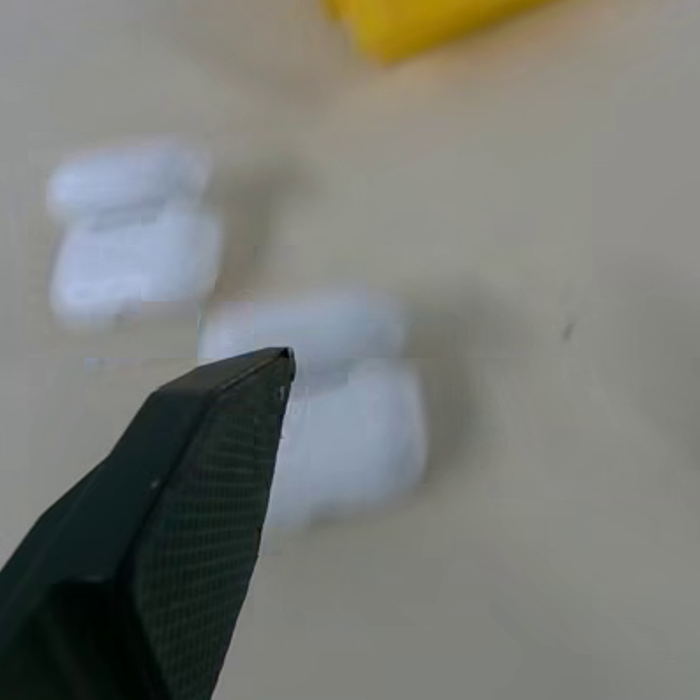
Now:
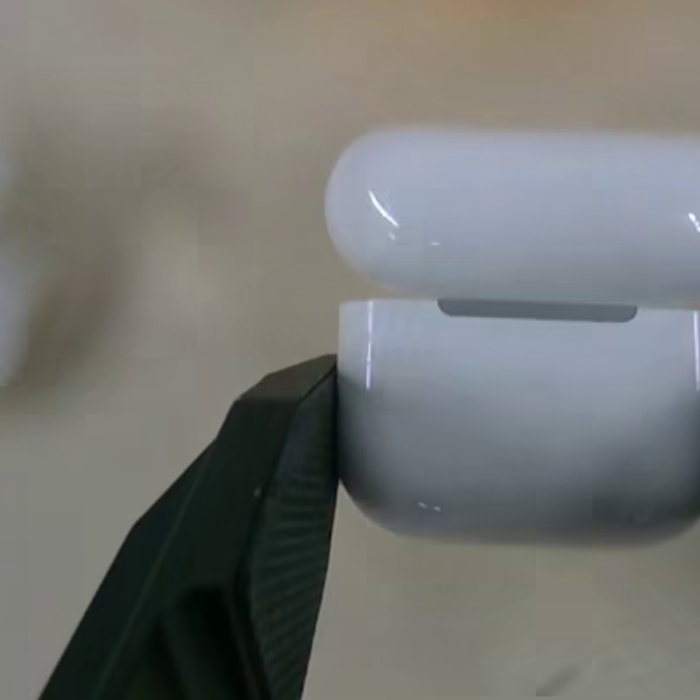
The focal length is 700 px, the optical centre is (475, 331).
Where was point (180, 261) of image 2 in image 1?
[294, 232]
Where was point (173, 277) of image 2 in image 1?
[292, 241]
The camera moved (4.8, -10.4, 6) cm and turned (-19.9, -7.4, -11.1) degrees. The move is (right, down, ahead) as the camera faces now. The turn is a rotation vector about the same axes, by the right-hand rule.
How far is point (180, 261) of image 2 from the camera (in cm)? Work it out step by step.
In image 1: (294, 232)
Lens distortion: small
Without the rotation = (294, 232) rotated by (19.9, 7.4, 11.1) degrees = (421, -63)
Parallax in y = -63 − 261 = -324 px
Pixels from centre = -63 − 331 = -394 px
Depth = (focal length × move down − pixels from centre × move ahead) / parallax = (700 × (-10.4) − (-394) × 6) / (-324) = (-7280 − (-2364)) / (-324) = -4916 / (-324) = 15.2 cm
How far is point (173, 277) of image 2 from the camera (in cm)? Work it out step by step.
In image 1: (292, 241)
Lens distortion: small
Without the rotation = (292, 241) rotated by (19.9, 7.4, 11.1) degrees = (418, -52)
Parallax in y = -52 − 277 = -329 px
Pixels from centre = -52 − 331 = -383 px
Depth = (focal length × move down − pixels from centre × move ahead) / parallax = (700 × (-10.4) − (-383) × 6) / (-329) = (-7280 − (-2298)) / (-329) = -4982 / (-329) = 15.1 cm
